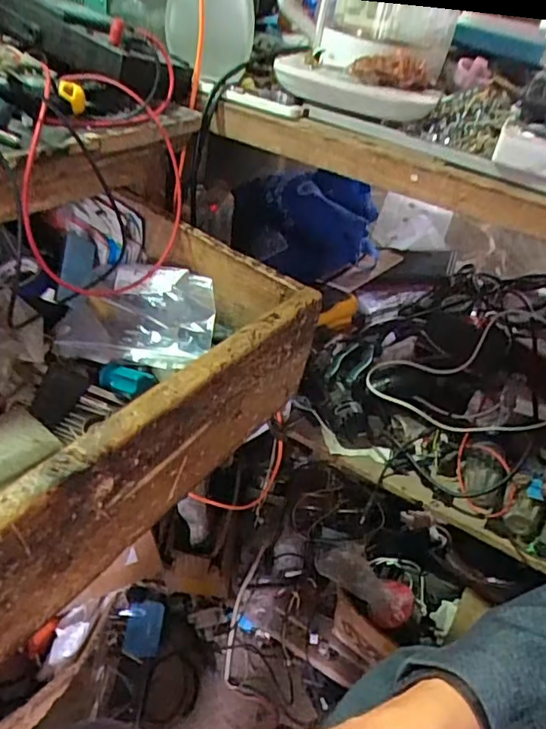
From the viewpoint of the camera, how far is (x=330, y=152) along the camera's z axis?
0.563m

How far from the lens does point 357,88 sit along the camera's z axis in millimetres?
559

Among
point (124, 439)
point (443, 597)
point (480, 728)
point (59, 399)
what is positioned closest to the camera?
point (480, 728)

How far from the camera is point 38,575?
338mm

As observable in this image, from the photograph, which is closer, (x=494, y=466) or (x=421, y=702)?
(x=421, y=702)

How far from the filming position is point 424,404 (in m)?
0.792

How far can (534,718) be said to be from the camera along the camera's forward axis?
0.919 feet

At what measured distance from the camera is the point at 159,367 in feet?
1.659

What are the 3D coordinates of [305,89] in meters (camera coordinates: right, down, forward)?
(0.031, -0.267, 0.563)

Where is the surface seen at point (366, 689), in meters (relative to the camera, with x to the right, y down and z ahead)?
(0.071, 0.245, 0.437)

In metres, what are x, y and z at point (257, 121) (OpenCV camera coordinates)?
(-0.015, -0.243, 0.582)

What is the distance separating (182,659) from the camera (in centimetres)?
95.6

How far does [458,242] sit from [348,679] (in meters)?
0.814

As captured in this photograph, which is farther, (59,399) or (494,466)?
(494,466)

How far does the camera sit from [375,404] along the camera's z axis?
807 millimetres

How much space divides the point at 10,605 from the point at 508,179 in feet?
1.608

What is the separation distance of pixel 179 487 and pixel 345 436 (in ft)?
1.224

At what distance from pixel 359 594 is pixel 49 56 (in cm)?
72.3

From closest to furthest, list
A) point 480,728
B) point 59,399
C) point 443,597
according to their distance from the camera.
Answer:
point 480,728 < point 59,399 < point 443,597

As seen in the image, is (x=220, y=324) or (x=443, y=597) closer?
(x=220, y=324)

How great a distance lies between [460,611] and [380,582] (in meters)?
0.112

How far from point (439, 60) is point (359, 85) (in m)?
0.140

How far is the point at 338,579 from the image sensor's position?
2.643ft
